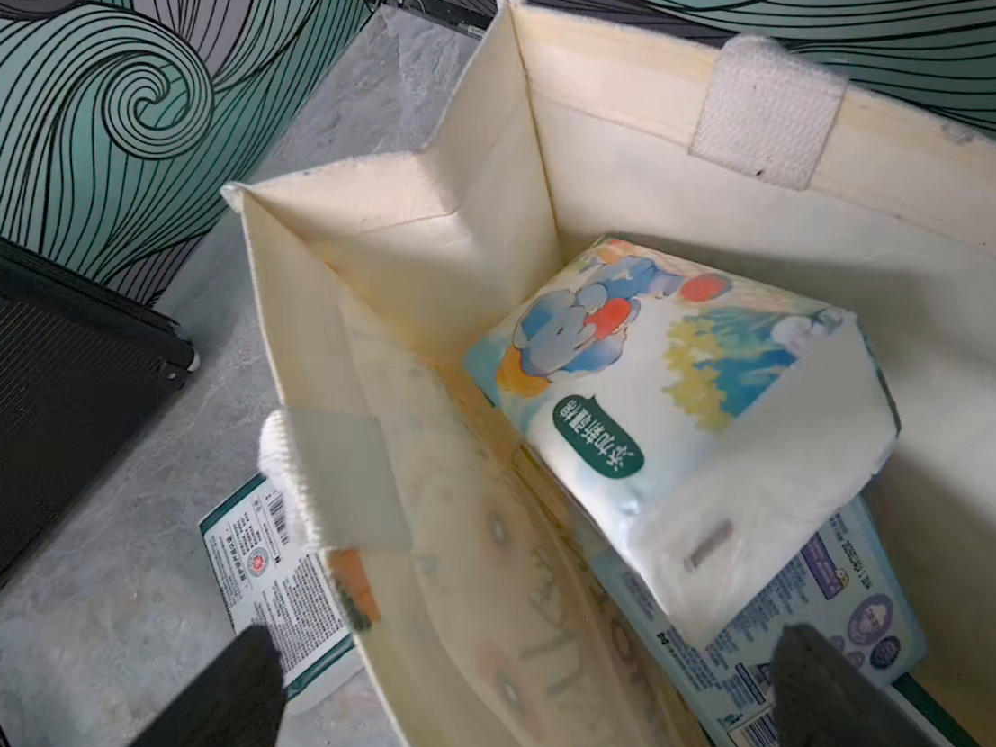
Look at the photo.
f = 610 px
| the elephant-print tissue pack at <681, 396> horizontal side vs hand | Right |
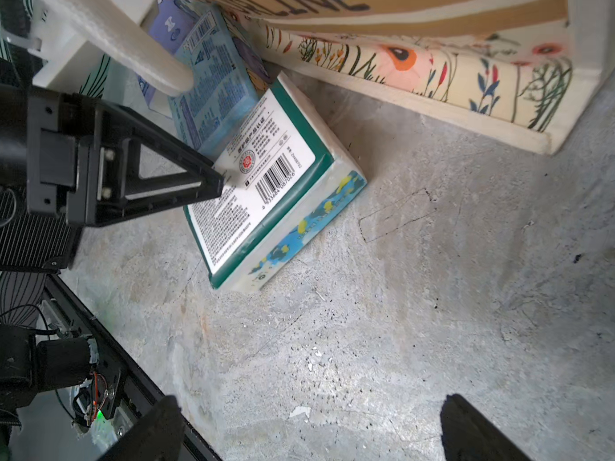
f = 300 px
| the green tissue pack at <268, 194> horizontal side vs hand | Left |
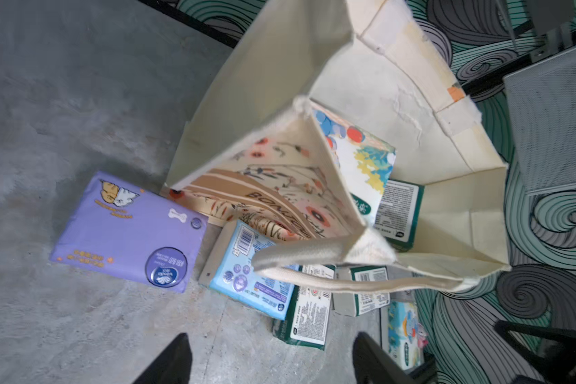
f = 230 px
| the purple pack at <129, 230> horizontal side vs hand | Left |
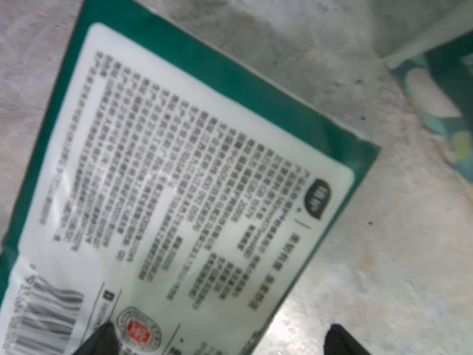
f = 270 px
| the green-white pack horizontal side vs hand | Left |
